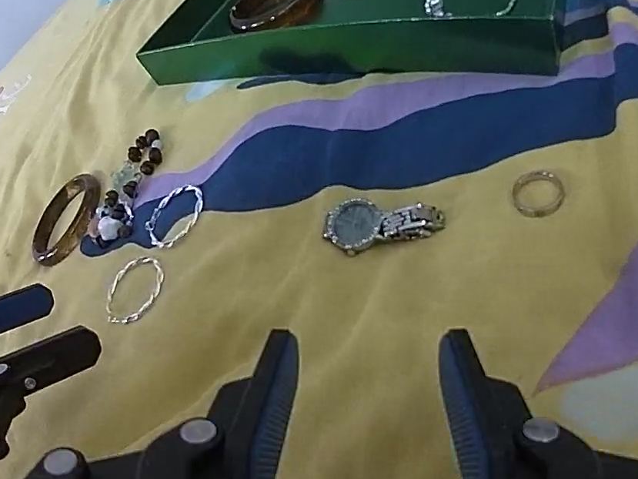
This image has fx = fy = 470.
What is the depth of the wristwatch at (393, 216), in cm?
19.9
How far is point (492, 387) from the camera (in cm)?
9.3
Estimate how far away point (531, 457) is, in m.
0.07
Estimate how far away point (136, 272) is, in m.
0.23
